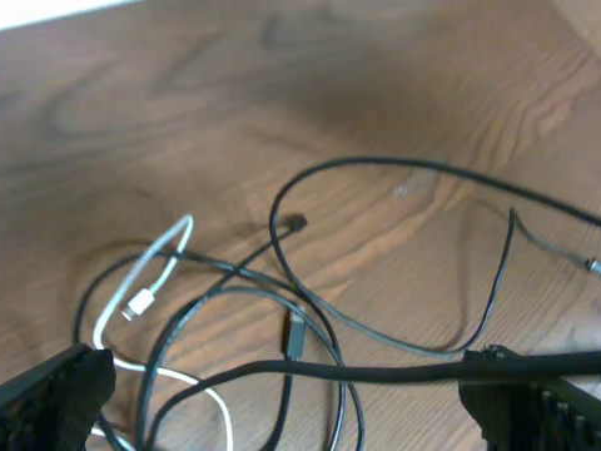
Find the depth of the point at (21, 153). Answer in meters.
about 0.307 meters

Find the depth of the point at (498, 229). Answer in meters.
about 0.458 meters

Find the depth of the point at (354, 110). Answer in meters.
about 0.448 meters

